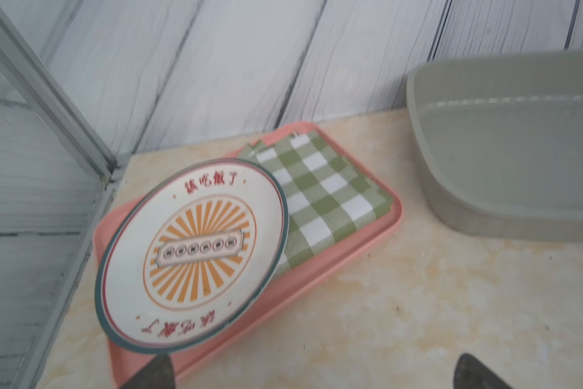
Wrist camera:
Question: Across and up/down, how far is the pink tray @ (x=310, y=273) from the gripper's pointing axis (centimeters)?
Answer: right 1; down 9

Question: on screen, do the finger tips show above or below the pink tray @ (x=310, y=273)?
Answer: below

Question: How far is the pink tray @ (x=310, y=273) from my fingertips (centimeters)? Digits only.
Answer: 17

